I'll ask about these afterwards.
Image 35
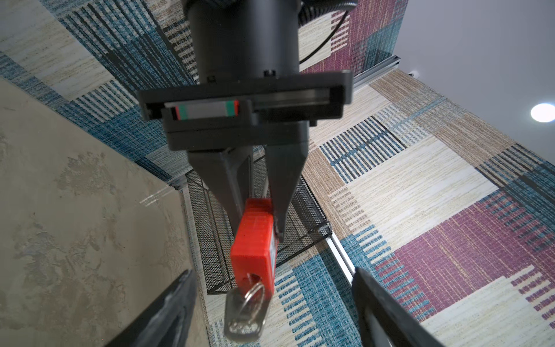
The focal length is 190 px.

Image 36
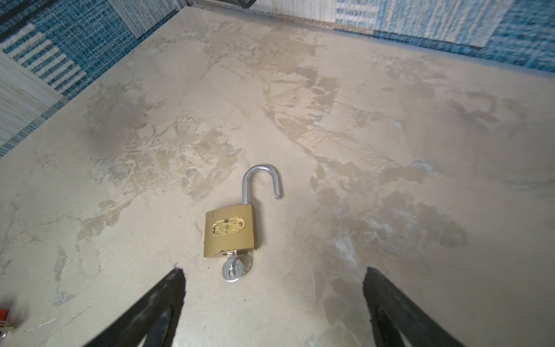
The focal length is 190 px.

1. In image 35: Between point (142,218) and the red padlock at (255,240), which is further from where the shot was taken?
point (142,218)
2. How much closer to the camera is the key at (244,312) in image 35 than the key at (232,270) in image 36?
7.6 centimetres
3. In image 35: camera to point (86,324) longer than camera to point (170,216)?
no
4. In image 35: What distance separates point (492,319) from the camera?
roughly 39.9 centimetres
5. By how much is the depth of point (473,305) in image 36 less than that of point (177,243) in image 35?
40.6 centimetres
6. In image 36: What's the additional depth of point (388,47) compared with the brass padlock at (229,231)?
roughly 7.8 centimetres
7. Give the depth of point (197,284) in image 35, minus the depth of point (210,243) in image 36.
36.5 centimetres
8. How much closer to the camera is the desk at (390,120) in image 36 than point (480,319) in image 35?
19.5 centimetres
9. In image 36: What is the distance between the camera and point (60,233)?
roughly 24.7 centimetres
